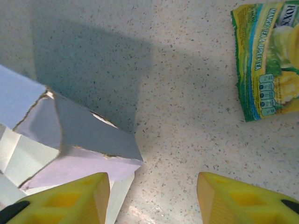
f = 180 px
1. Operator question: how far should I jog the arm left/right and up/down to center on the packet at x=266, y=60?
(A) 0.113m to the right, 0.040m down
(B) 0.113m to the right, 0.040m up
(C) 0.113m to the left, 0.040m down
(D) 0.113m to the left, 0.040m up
B
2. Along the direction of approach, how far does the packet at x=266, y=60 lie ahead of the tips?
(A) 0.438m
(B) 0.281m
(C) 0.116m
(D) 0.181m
C
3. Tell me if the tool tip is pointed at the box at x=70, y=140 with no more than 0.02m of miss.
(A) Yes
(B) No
B
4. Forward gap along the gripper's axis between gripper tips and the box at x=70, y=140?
0.017m
